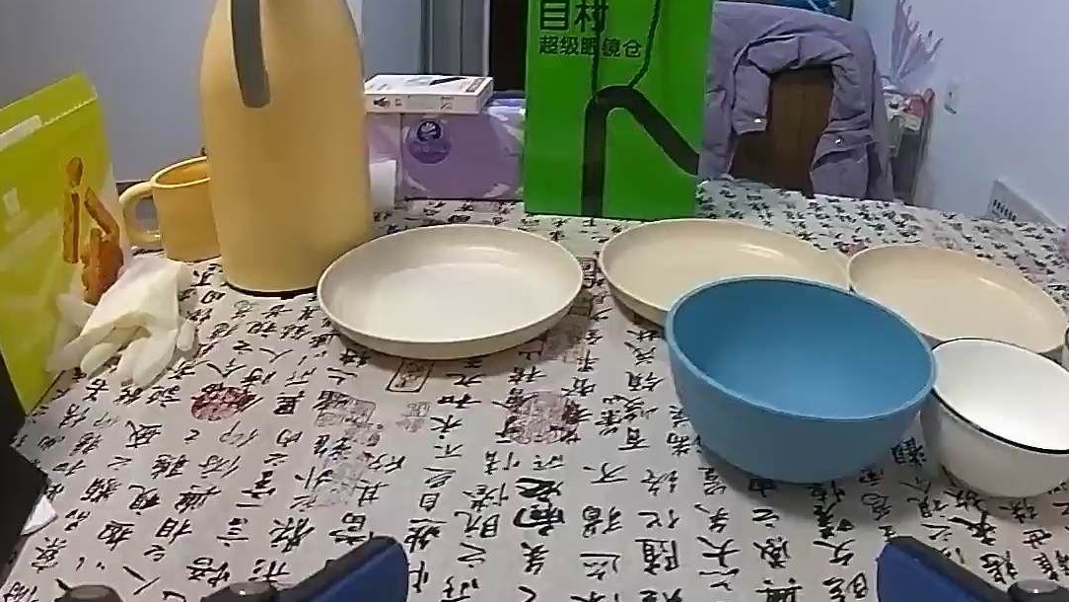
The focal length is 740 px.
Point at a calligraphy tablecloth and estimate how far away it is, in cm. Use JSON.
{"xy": [550, 494], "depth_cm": 37.4}
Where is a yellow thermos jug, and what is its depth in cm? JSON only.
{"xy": [278, 100], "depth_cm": 46.3}
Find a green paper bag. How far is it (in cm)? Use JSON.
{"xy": [615, 79], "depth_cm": 65.0}
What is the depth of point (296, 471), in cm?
36.7
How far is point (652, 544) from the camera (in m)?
0.35
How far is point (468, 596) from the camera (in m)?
0.31
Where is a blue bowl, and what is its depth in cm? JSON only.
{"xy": [797, 378], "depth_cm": 44.5}
